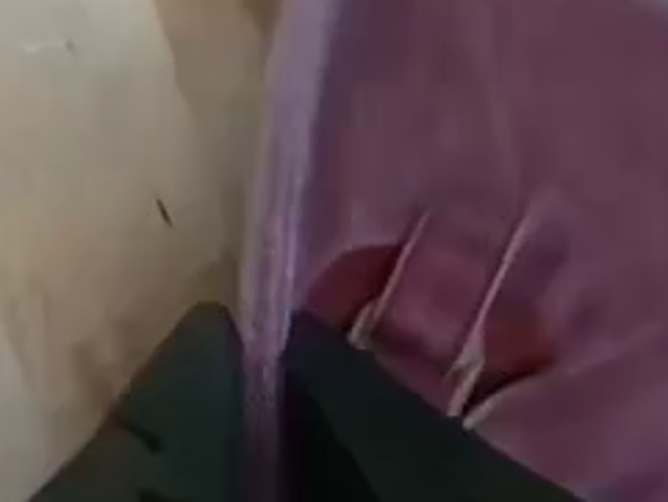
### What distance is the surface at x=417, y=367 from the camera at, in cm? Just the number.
16.9

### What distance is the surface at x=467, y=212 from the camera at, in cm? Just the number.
17.4

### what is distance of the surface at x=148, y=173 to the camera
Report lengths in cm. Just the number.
14.5

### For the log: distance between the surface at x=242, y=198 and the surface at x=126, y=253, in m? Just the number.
0.026

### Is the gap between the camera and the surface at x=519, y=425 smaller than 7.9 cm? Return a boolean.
False

